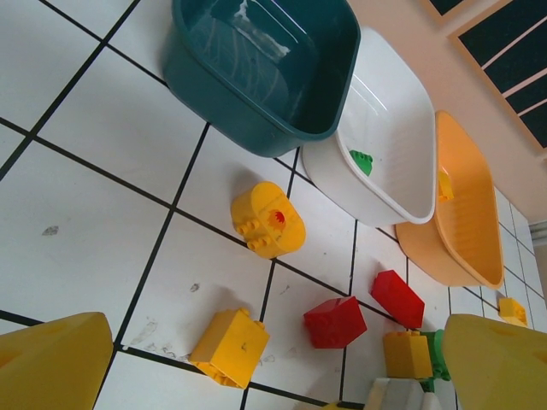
- Which horizontal direction, as seen in the wrist camera image, should the yellow block @ (229, 346) be moved so it's aligned with the gripper?
- right
- In the image, going from the yellow block @ (229, 346) to the round yellow brick @ (267, 219), is the direction up or down?
- up
